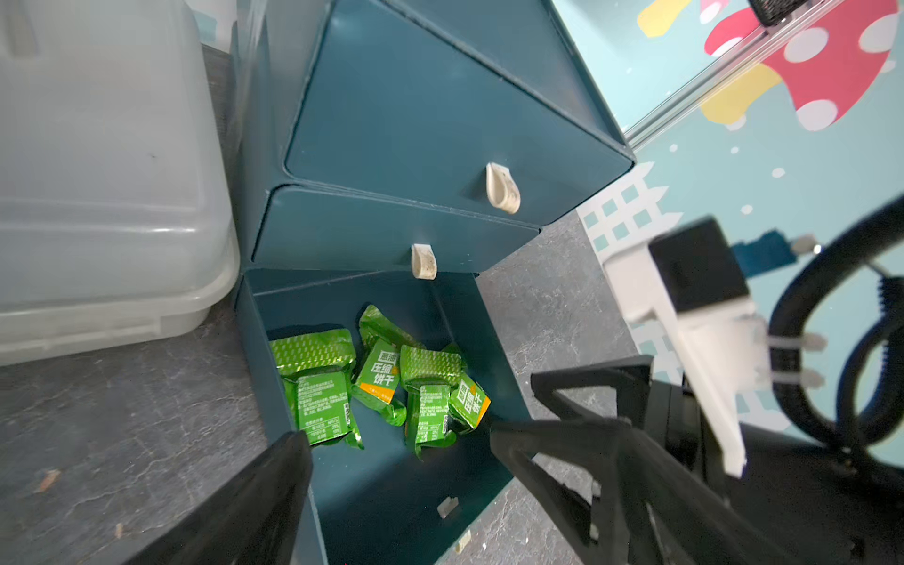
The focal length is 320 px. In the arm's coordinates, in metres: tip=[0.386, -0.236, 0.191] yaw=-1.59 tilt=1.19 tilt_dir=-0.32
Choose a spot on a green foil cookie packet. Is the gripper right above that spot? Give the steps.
Green foil cookie packet: pixel (315, 358)
Going straight down, the gripper lands at: (299, 487)
Gap right in the picture ≈ -0.012 m (measured parallel to the ground, though from here the point appears right of the landing spot)
Gap up in the picture ≈ 0.077 m
Picture right, in the arm's axes = (cos(yaw), sin(yaw)) = (cos(-1.59), sin(-1.59)) = (-0.019, -1.000)
Picture up, in the arm's axes = (-sin(yaw), cos(yaw)) = (1.000, -0.019)
Move = gap right × picture right + gap up × picture up = -0.012 × (-0.019, -1.000) + 0.077 × (1.000, -0.019) = (0.077, 0.011) m
Target = tip + move = (0.386, -0.236) + (0.077, 0.011) = (0.463, -0.225) m
Distance to move = √(0.077² + 0.011²) = 0.078 m
Lined up (within 0.02 m)? 0.078 ≥ 0.02, so no
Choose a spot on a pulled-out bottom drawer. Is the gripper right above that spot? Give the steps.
Pulled-out bottom drawer: pixel (378, 491)
Going straight down, the gripper lands at: (299, 487)
Gap right in the picture ≈ 0.057 m
Gap up in the picture ≈ 0.000 m
Picture right, in the arm's axes = (cos(yaw), sin(yaw)) = (cos(-1.59), sin(-1.59)) = (-0.019, -1.000)
Picture up, in the arm's axes = (-sin(yaw), cos(yaw)) = (1.000, -0.019)
Move = gap right × picture right + gap up × picture up = 0.057 × (-0.019, -1.000) + 0.000 × (1.000, -0.019) = (-0.001, -0.057) m
Target = tip + move = (0.386, -0.236) + (-0.001, -0.057) = (0.385, -0.293) m
Distance to move = √((-0.001)² + (-0.057)²) = 0.057 m
Lined up (within 0.02 m)? 0.057 ≥ 0.02, so no
